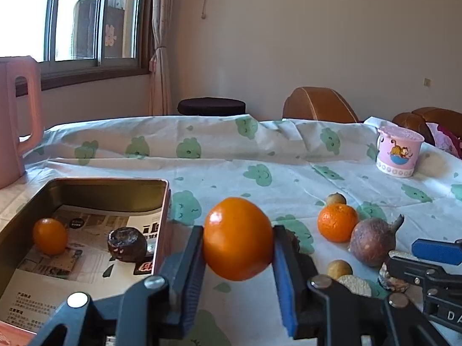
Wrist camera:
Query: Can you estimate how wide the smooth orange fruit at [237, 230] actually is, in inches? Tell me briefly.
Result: Measured across, the smooth orange fruit at [237, 230] comes to 1.2 inches.
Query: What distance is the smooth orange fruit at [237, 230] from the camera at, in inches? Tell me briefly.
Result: The smooth orange fruit at [237, 230] lies at roughly 4.1 inches from the camera.
